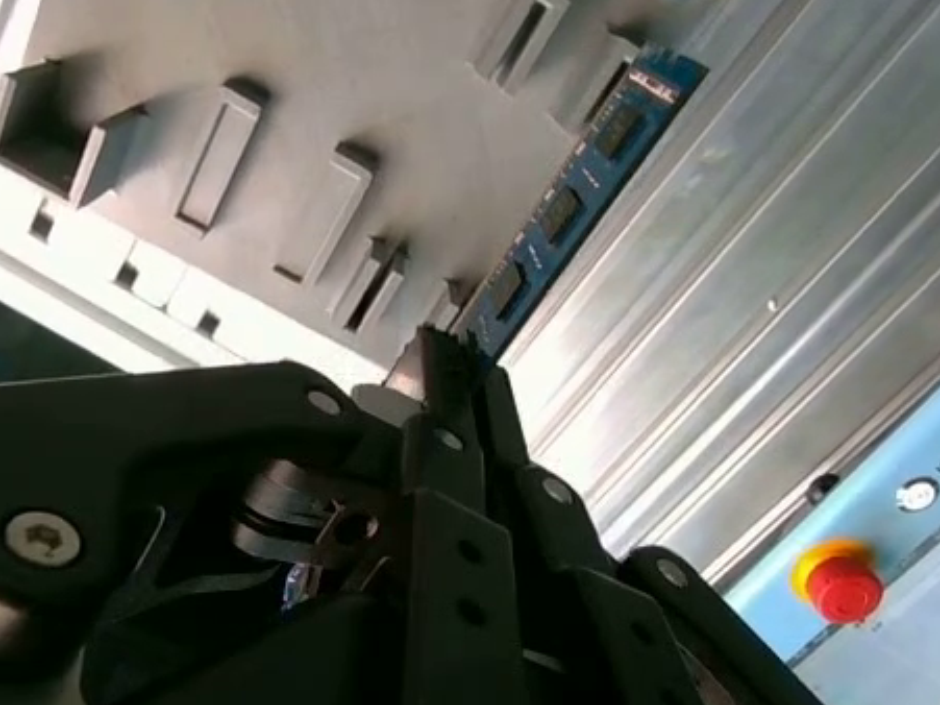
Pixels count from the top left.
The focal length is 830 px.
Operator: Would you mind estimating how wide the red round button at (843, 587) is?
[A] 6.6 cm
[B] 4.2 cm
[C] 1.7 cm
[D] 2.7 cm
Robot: [D]
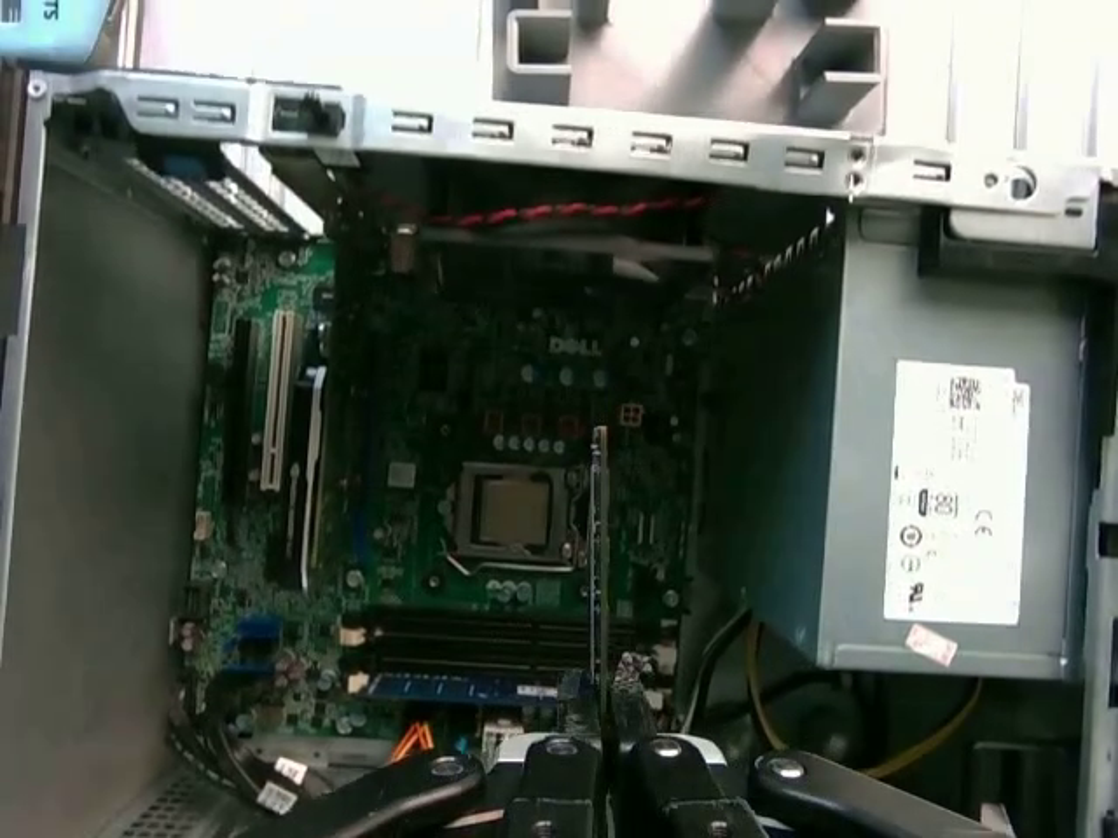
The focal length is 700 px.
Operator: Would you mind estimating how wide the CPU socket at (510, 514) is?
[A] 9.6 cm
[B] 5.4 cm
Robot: [B]
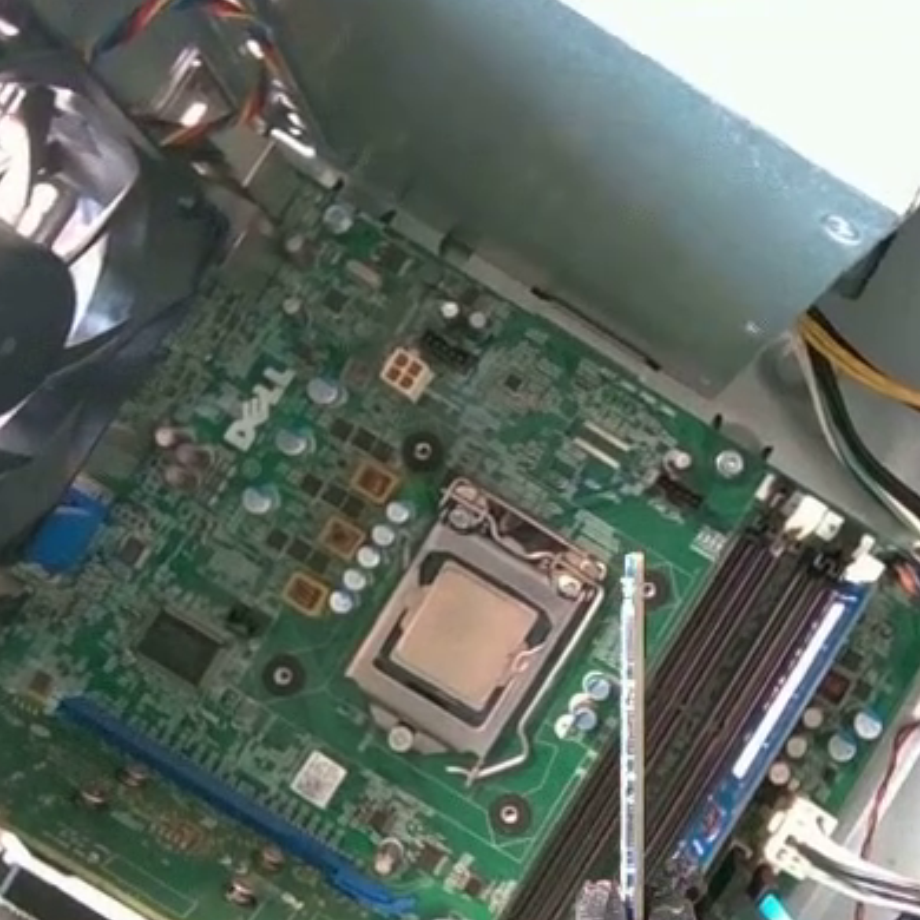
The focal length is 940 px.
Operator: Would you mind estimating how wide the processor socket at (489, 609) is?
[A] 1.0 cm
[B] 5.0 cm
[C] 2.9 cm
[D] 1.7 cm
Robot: [B]
